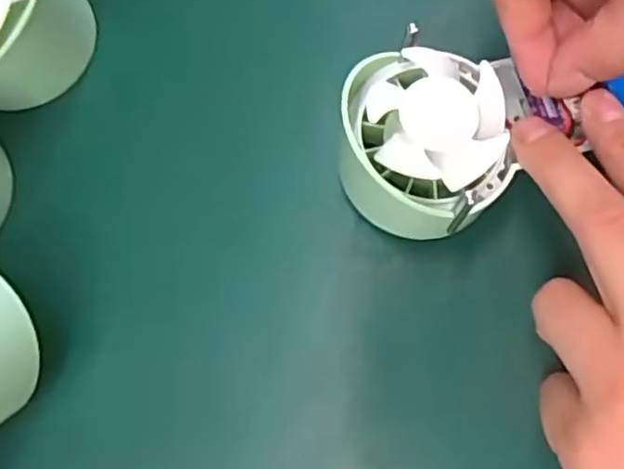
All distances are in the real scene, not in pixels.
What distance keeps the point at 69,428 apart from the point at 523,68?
0.204 meters

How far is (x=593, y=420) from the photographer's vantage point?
0.193 meters

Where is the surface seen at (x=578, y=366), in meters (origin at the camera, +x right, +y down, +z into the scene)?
(0.081, 0.040, 0.206)

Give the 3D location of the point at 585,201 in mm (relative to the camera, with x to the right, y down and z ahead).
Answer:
(84, -10, 204)

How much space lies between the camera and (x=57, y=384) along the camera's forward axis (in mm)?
274

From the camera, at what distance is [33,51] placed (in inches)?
10.76

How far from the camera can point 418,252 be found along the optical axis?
26.7 cm

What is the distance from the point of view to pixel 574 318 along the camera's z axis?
0.701ft

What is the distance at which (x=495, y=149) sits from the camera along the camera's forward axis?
219 mm

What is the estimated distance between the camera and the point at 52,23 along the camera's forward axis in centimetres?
27.5

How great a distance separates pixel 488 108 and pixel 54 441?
19.2 cm

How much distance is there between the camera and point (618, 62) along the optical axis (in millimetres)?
208

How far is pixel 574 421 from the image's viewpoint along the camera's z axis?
7.95 inches

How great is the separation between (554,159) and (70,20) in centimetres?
19.2

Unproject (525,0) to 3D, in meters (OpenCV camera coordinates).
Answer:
(0.068, -0.074, 0.208)
